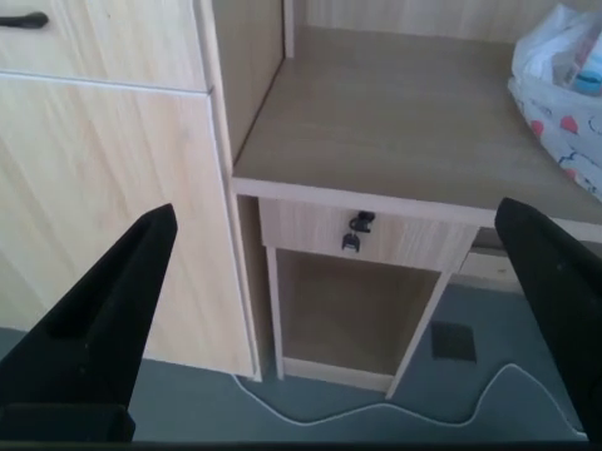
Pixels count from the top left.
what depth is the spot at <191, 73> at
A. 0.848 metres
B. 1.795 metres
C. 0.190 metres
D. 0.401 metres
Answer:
D
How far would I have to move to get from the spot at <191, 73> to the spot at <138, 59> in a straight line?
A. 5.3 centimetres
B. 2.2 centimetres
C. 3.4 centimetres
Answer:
A
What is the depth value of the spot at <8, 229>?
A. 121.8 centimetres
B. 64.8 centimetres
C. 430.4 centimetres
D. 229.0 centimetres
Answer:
B
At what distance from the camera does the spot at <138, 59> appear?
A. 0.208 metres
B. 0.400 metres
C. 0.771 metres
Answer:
B
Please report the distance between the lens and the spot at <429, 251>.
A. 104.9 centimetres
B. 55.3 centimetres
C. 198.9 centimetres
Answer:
B
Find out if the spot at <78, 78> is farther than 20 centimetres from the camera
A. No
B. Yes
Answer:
B
